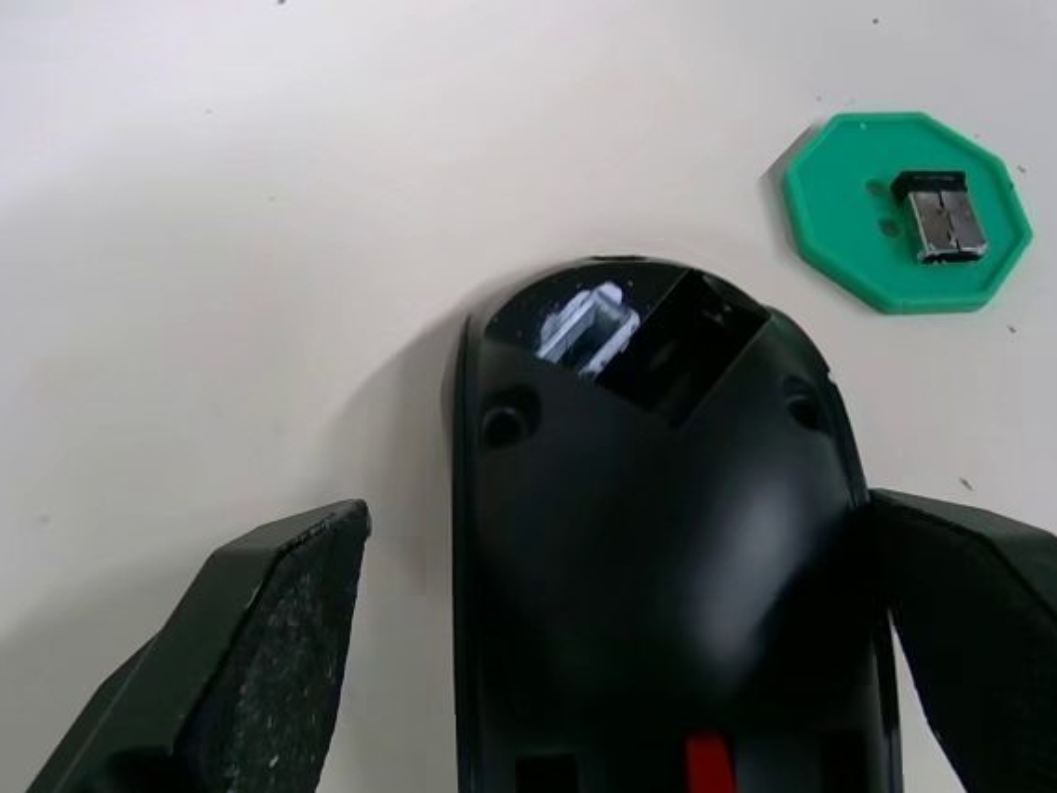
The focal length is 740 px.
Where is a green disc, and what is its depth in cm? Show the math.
Location: (856, 233)
Endpoints: (808, 145), (1003, 278)
Apparent size = sqrt((1003 - 808)^2 + (278 - 145)^2) = 236 px
Real size ≈ 4.6 cm
Depth = focal length * real size / apparent size = 740 * 4.6 / 236 = 14.4 cm
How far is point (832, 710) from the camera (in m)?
0.091
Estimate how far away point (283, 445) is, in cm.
12.1
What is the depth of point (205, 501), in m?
0.116
